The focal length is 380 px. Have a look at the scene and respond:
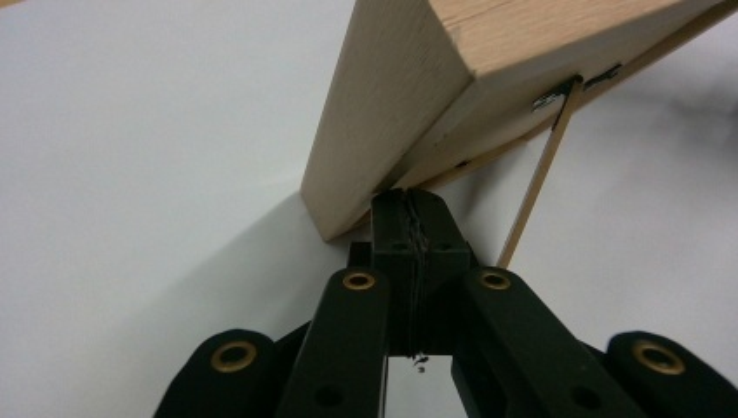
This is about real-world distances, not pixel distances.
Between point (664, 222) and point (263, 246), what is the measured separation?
18.1 centimetres

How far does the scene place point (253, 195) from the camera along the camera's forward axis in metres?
0.170

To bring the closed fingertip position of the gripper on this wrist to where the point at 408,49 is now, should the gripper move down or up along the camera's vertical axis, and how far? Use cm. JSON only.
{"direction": "up", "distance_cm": 3.4}

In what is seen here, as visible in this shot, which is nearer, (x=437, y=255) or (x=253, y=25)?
(x=437, y=255)

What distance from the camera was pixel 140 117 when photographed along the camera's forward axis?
0.638 feet

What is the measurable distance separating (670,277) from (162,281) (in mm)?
207

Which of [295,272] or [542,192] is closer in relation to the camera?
[295,272]

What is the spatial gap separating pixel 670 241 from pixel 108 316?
0.766ft

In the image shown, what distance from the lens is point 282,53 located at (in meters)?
0.232

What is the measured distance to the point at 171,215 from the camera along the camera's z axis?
162 mm

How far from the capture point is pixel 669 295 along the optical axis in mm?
153

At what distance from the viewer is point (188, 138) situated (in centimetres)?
18.8

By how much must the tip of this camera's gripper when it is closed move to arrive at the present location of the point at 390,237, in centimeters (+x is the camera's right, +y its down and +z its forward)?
(-0.5, -0.1, -3.3)

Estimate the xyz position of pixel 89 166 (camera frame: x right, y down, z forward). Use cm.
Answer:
(-13.1, -2.0, 17.5)

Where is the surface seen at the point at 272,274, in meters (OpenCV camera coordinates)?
(-0.038, 0.026, 0.150)

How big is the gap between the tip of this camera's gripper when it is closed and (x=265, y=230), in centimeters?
7.1

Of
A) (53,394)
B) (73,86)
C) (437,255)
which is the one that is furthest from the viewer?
(73,86)

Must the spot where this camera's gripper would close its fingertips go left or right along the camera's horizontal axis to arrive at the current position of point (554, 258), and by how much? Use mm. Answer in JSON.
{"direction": "right", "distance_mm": 69}

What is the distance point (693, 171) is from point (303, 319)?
0.207 metres

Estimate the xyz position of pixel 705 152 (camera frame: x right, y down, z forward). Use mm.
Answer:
(181, -31, 202)

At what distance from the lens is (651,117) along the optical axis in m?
0.215

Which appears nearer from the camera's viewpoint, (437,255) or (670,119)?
(437,255)

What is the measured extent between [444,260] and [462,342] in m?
0.017

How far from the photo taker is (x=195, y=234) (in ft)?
0.518

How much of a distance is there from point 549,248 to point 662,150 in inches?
3.94

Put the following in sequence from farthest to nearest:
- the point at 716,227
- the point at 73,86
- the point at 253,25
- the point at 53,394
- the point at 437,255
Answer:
the point at 253,25
the point at 73,86
the point at 716,227
the point at 53,394
the point at 437,255

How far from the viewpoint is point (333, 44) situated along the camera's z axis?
23.9cm
